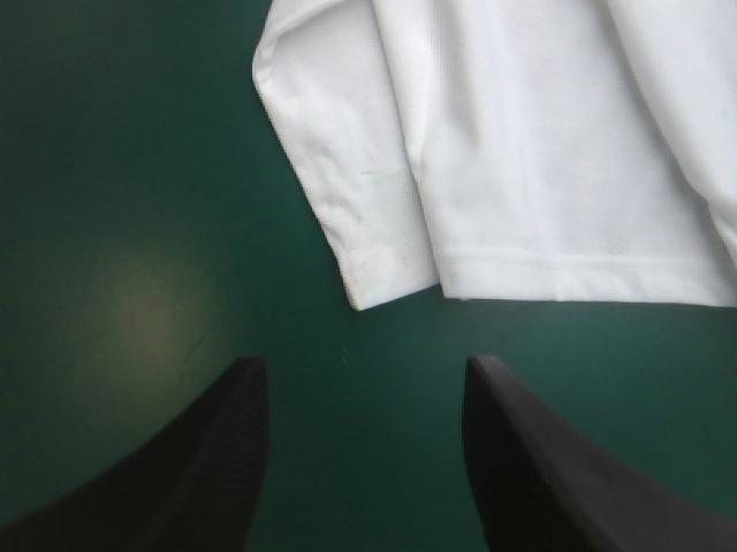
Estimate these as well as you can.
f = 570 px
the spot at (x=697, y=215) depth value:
26.9 cm
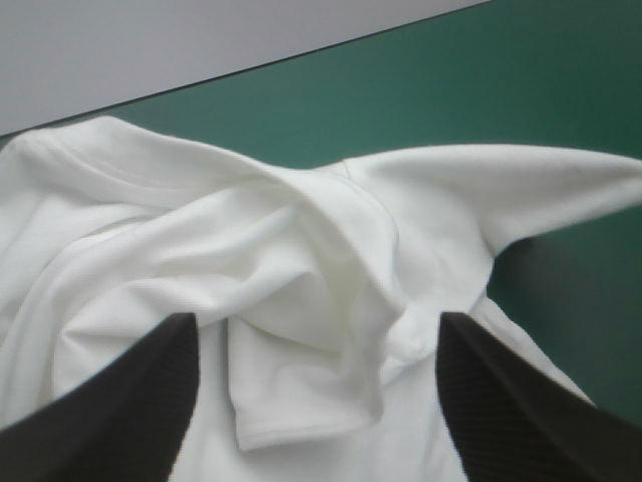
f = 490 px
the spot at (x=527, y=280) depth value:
28.2 cm
